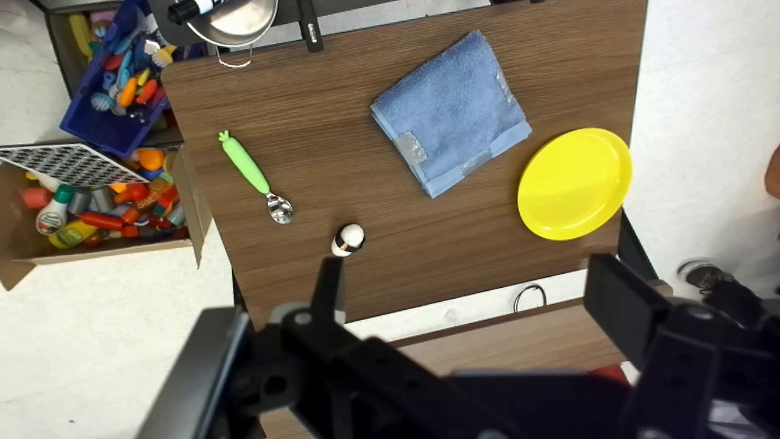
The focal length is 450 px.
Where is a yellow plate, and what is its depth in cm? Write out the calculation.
Pixel: (575, 183)
Opposite edges: (529, 229), (620, 138)
Apparent span = √((620 - 529)² + (229 - 138)²) = 129 px
True span ≈ 18.4 cm
Depth = focal length · true span / apparent span = 450 · 18.4 / 129 = 64.2 cm
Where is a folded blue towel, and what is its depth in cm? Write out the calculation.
Pixel: (451, 109)
Opposite edges: (399, 152), (505, 80)
Apparent span = √((505 - 399)² + (152 - 80)²) = 128 px
True span ≈ 16.2 cm
Depth = focal length · true span / apparent span = 450 · 16.2 / 128 = 57.0 cm
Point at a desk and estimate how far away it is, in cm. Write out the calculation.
Pixel: (317, 141)
Opposite edges: (208, 203), (631, 120)
Apparent span = √((631 - 208)² + (203 - 120)²) = 431 px
True span ≈ 61.3 cm
Depth = focal length · true span / apparent span = 450 · 61.3 / 431 = 64.0 cm
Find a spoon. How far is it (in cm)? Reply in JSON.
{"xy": [245, 164], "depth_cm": 56.7}
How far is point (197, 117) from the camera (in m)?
0.556
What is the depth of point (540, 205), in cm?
68.3
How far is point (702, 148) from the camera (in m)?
1.475
